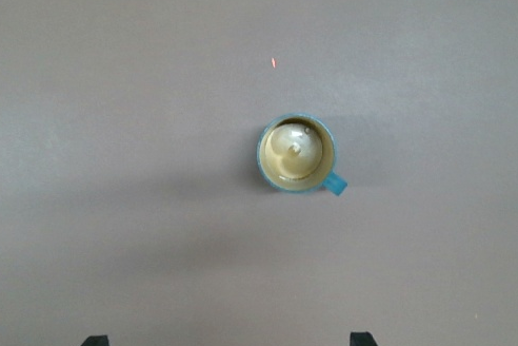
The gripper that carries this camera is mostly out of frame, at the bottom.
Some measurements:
end-effector offset to the cup	6.1 cm to the right, 7.7 cm up and 35.2 cm forward
